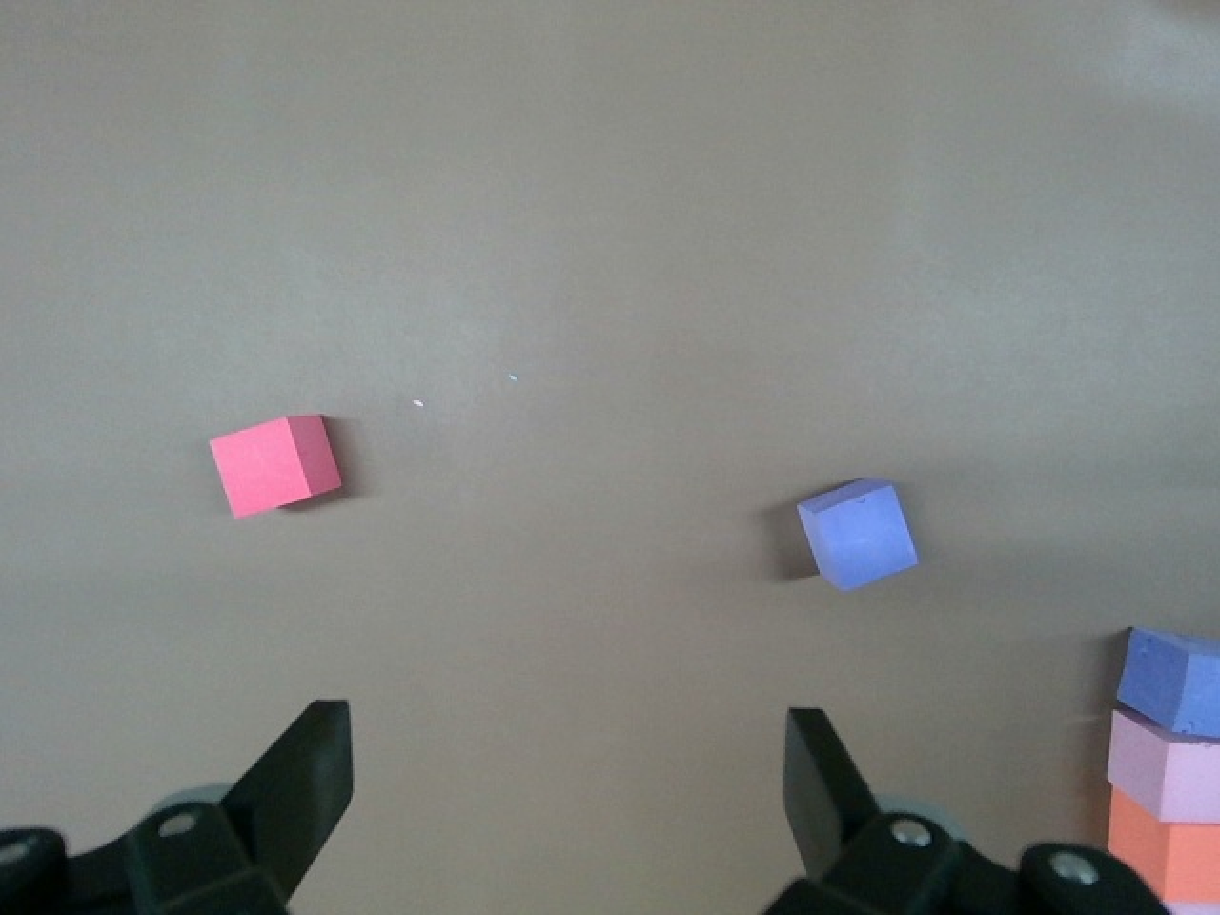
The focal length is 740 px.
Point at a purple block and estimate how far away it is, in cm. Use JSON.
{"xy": [853, 523], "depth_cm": 52.2}
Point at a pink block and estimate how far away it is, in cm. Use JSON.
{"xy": [273, 466], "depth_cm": 52.0}
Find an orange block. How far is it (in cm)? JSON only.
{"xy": [1175, 856], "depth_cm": 53.4}
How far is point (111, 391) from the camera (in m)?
0.579
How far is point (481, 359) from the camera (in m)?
0.572
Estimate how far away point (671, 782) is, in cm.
60.0
